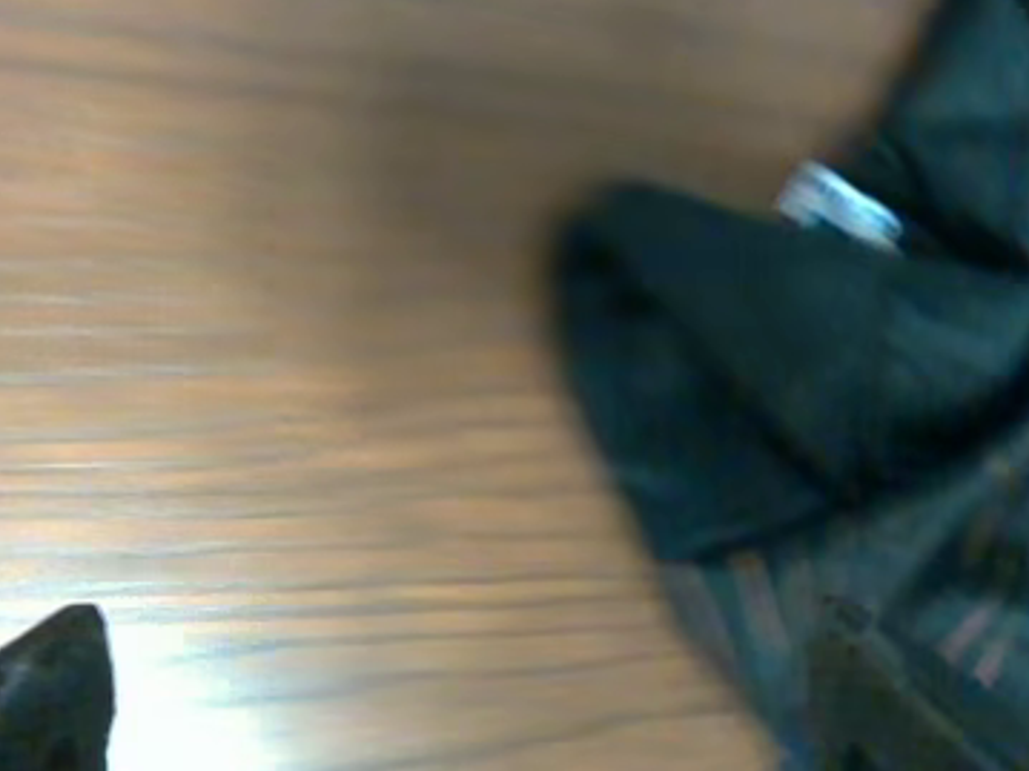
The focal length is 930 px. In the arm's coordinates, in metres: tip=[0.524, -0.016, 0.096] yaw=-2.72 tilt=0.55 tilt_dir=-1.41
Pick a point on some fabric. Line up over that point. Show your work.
Fabric: at (984, 439)
Going straight down, the gripper lands at: (374, 553)
Error right in the image ≈ 0.144 m
Error up in the image ≈ 0.024 m
Image right, in the arm's axes = (cos(yaw), sin(yaw)) = (cos(-2.72), sin(-2.72)) = (-0.912, -0.409)
Image up, in the arm's axes = (-sin(yaw), cos(yaw)) = (0.409, -0.912)
Move = error right · image right + error up · image up = 0.144 · (-0.912, -0.409) + 0.024 · (0.409, -0.912) = (-0.122, -0.081) m
New position = tip + move = (0.524, -0.016) + (-0.122, -0.081) = (0.402, -0.097) m
Length of the move = √((-0.122)² + (-0.081)²) = 0.146 m
Lined up to begin with (within 0.02 m)? 0.146 ≥ 0.02, so no
